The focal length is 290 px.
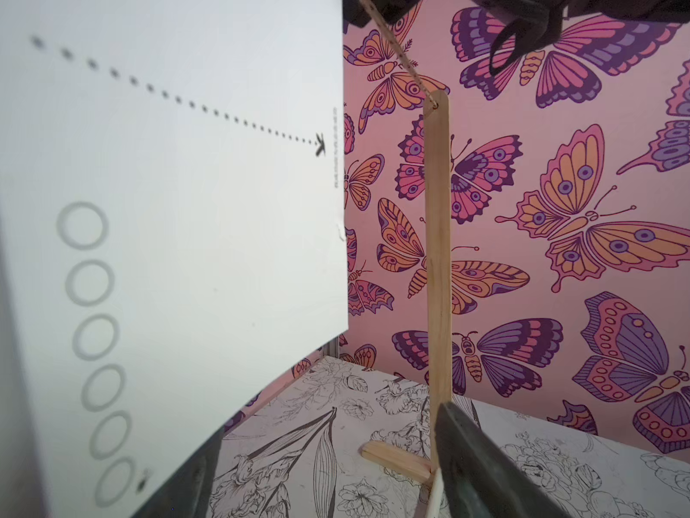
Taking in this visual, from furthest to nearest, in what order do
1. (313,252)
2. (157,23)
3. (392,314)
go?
(392,314) → (313,252) → (157,23)

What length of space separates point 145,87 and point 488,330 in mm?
658

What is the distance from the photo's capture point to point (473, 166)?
1.883 ft

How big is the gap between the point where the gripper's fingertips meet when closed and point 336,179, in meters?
0.092

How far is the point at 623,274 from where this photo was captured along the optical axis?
0.489m

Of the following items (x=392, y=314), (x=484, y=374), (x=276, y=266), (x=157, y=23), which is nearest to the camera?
(x=157, y=23)

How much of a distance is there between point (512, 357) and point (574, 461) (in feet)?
0.567

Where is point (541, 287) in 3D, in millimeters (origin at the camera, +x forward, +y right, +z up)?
(547, 354, -47)

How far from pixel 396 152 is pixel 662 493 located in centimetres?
63.3

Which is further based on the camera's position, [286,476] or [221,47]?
[286,476]

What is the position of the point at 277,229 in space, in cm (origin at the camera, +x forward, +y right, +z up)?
(10.2, -2.4, 1.0)

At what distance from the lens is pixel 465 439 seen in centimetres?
7.8

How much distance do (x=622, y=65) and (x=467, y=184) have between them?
25.8 centimetres

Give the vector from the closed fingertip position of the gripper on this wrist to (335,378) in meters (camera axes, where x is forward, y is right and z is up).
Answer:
(0.563, -0.020, -0.203)

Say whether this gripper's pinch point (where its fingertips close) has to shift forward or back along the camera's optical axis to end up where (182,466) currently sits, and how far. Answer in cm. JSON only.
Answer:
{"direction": "back", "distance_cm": 2.5}

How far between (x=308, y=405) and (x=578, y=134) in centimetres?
64.8

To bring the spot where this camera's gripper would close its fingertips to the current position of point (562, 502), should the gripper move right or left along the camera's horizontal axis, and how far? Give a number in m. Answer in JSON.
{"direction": "right", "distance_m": 0.278}

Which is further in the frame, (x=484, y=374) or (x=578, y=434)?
(x=484, y=374)

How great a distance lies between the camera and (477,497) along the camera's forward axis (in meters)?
0.078

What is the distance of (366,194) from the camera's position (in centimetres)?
69.7

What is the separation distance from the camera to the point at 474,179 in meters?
0.576

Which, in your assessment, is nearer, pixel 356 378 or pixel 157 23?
pixel 157 23

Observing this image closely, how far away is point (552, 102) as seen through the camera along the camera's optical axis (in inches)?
19.72

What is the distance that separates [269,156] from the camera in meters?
0.096

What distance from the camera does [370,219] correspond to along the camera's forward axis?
69.9cm

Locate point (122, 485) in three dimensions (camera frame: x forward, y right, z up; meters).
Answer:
(0.061, -0.048, -0.046)

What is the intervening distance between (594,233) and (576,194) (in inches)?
2.59
